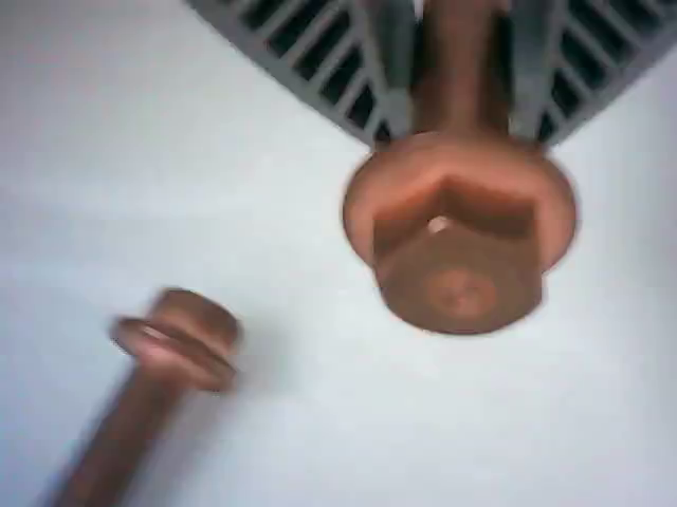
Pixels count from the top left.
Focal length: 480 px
**Work out how far the surface at 611,118 is from the camera's viewpoint. (Unit: millimeters) Leave out the unit.**
172

